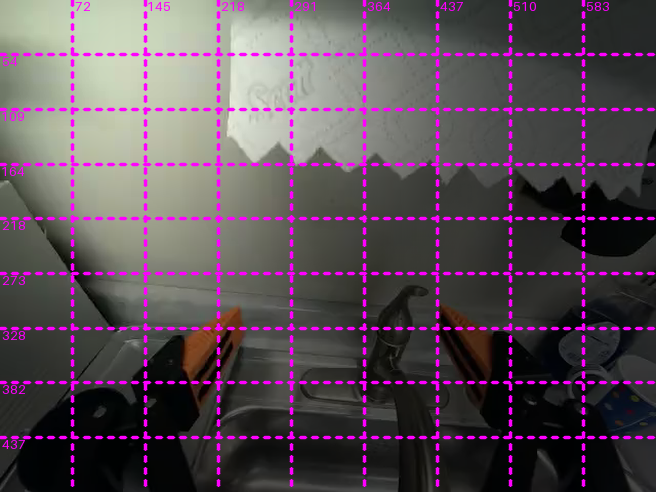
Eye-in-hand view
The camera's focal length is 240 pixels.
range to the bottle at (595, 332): 0.38 m
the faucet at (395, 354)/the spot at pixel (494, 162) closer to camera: the spot at pixel (494, 162)
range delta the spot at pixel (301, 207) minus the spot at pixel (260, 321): -0.12 m
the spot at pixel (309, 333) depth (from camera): 0.49 m
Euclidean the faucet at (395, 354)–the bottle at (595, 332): 0.33 m
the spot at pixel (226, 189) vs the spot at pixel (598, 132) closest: the spot at pixel (598, 132)
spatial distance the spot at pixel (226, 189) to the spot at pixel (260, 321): 0.26 m
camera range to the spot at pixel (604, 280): 0.41 m
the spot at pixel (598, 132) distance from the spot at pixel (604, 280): 0.46 m
